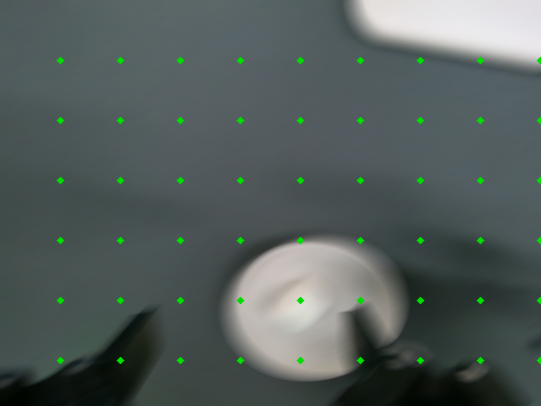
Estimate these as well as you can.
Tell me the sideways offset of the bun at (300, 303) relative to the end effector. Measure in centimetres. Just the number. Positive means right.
4.3

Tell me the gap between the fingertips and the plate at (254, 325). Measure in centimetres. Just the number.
24.7

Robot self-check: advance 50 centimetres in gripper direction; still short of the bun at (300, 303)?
No

